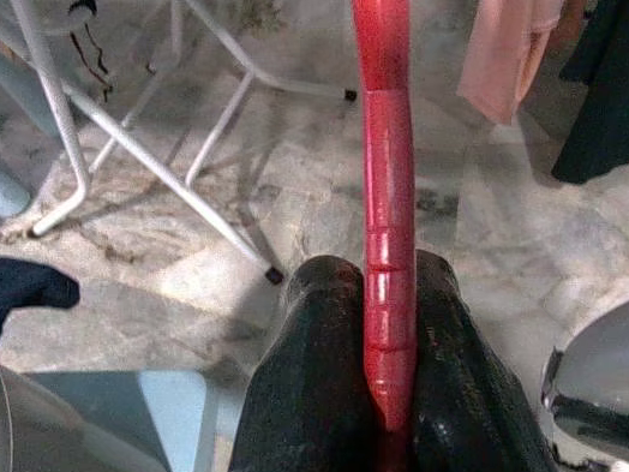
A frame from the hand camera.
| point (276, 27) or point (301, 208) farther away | point (276, 27) |
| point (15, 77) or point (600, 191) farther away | point (15, 77) |
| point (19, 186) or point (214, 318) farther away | point (19, 186) |
